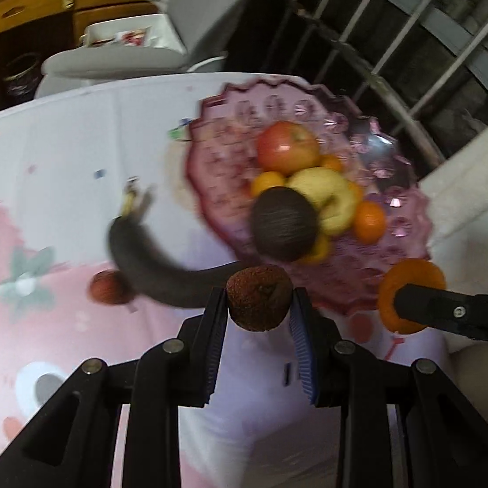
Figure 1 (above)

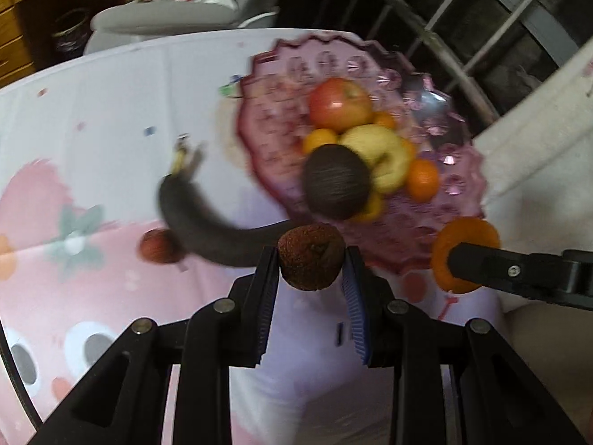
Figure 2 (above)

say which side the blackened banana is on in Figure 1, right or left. Left
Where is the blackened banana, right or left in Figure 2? Left
